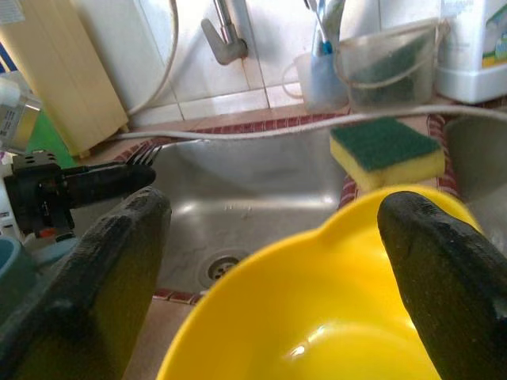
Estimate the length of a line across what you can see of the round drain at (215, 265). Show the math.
True span: about 7.9 cm
Endpoints: (199, 280), (237, 248)
Apparent span = sqrt((237 - 199)^2 + (280 - 248)^2) = 50 px
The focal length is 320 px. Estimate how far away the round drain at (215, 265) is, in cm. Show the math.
Distance from the camera = focal length * true span / apparent span = 320 * 7.9 / 50 = 50.6 cm
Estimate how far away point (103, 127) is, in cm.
61.2
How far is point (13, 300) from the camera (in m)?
0.144
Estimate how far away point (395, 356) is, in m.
0.116
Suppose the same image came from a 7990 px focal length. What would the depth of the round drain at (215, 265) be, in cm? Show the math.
Distance from the camera = focal length * true span / apparent span = 7990 * 7.9 / 50 = 1262.4 cm
